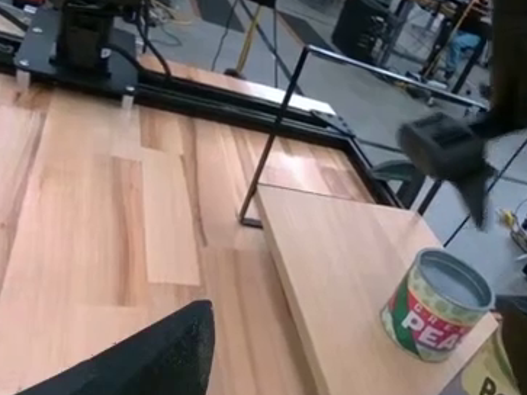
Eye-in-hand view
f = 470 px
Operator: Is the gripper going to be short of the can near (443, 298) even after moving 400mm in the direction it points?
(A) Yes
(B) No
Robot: B
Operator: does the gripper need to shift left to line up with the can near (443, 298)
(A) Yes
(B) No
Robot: B
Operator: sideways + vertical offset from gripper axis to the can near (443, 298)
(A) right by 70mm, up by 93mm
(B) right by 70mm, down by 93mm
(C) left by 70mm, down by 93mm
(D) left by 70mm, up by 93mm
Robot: B
